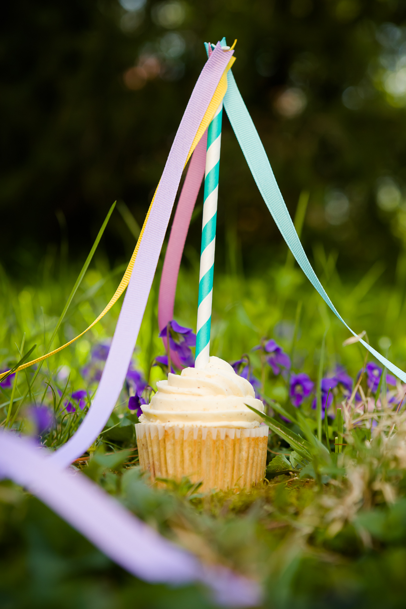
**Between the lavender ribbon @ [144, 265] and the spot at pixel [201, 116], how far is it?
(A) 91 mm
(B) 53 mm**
A

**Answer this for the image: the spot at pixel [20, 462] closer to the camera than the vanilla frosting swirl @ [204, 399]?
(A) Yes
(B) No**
A

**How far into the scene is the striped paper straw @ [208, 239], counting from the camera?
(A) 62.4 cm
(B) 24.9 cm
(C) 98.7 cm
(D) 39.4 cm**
D

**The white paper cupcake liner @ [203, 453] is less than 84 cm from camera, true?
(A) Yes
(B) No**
A

